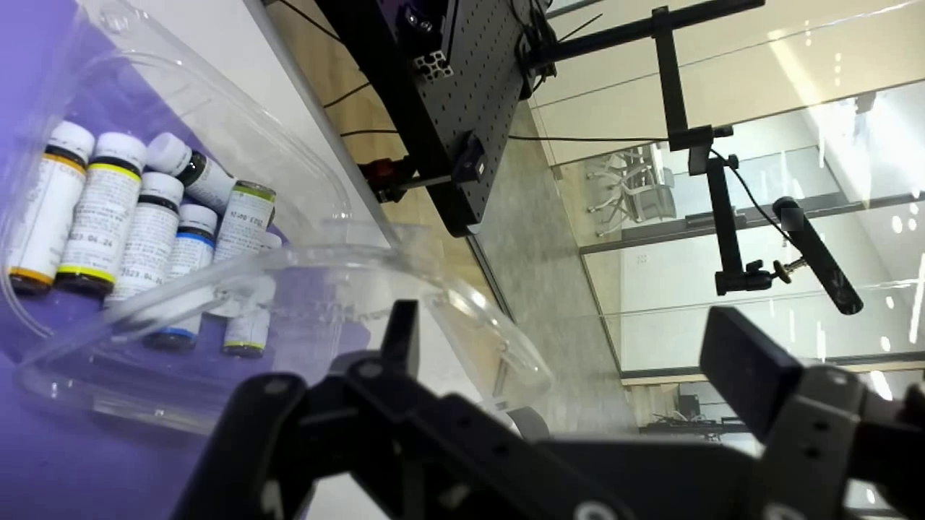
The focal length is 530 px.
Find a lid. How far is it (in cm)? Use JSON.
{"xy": [168, 150], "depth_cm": 28.6}
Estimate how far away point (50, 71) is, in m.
0.256
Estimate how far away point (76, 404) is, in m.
0.239
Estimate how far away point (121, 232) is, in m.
0.254
